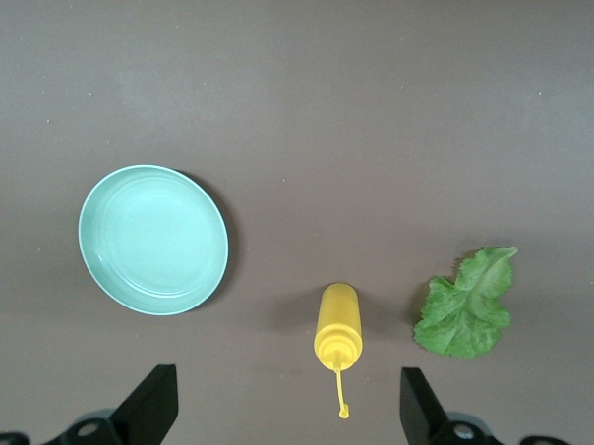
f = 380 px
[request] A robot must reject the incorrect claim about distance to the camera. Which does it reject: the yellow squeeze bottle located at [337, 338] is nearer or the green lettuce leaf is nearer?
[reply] the green lettuce leaf is nearer
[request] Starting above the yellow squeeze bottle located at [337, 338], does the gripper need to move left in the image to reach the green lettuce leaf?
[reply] no
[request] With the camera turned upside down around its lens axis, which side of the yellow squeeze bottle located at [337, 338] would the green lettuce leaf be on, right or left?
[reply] left
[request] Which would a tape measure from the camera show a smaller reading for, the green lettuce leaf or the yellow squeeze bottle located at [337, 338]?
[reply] the yellow squeeze bottle
